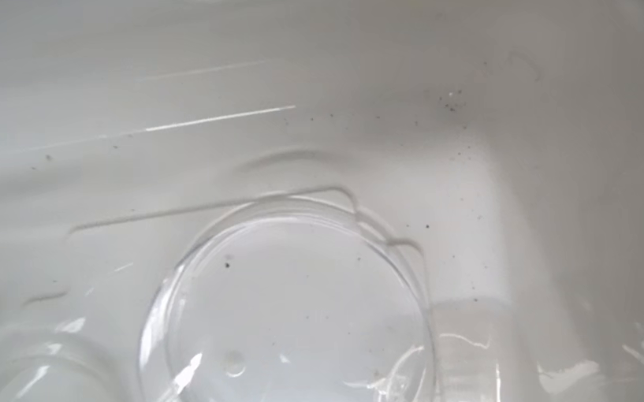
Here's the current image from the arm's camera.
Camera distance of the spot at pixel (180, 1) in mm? 172mm
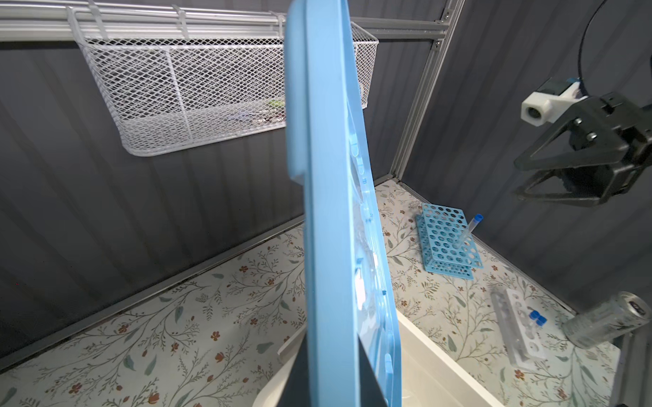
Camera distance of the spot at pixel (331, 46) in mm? 61mm
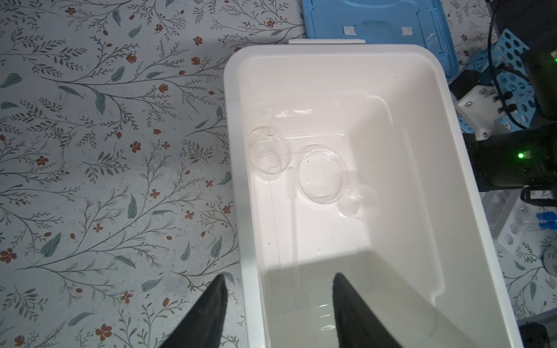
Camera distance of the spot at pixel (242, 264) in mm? 152mm
